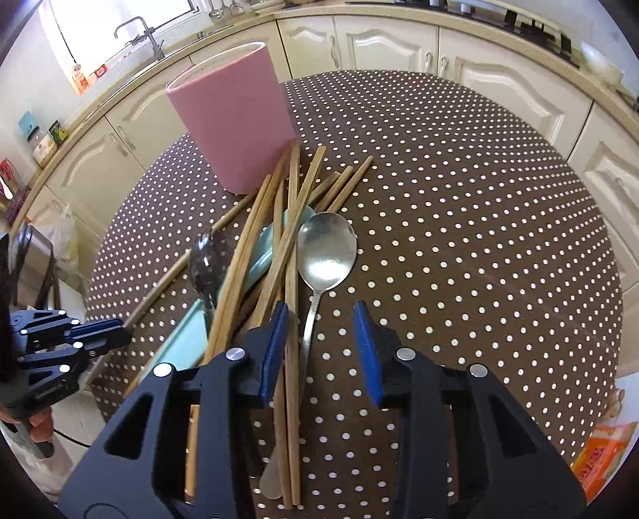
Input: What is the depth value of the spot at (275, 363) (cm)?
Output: It's roughly 7.9 centimeters from the lens.
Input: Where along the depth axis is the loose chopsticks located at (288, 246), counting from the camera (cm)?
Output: Close to 14.9 centimeters.
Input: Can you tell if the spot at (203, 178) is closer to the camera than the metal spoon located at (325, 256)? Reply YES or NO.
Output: NO.
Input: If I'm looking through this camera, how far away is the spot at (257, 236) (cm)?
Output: Roughly 15.2 centimeters.
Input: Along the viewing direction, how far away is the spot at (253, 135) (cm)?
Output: I'd estimate 16.5 centimeters.
